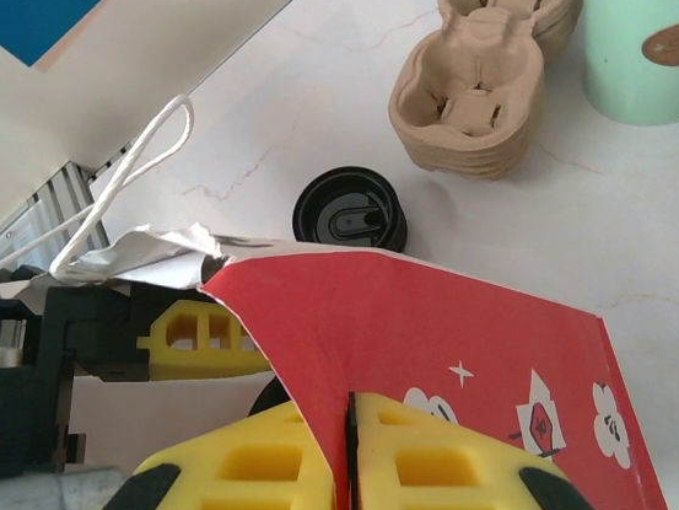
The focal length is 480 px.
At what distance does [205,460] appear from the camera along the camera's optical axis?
6.6cm

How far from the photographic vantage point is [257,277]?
8.5cm

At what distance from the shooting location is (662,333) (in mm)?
320

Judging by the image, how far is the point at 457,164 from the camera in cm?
36.4

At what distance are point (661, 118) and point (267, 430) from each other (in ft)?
1.35

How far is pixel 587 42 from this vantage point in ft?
1.17

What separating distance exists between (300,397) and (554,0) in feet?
1.26

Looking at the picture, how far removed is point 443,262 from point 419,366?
29.8cm

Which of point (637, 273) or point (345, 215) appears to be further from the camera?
point (345, 215)

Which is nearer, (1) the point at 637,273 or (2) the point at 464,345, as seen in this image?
(2) the point at 464,345

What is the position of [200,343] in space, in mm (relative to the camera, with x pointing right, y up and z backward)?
(-42, -27, -148)

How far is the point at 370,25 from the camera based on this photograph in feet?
1.83

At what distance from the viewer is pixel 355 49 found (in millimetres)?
552

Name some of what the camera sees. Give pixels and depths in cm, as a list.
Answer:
- mint-green holder [662,32]: 29.8 cm
- pulp cup carriers [477,106]: 38.8 cm

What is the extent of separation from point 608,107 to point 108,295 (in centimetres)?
40.0

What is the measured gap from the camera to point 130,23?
24.86 inches

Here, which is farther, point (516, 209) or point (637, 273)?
point (516, 209)

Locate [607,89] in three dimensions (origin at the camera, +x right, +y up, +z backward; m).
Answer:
(0.208, 0.129, -0.369)
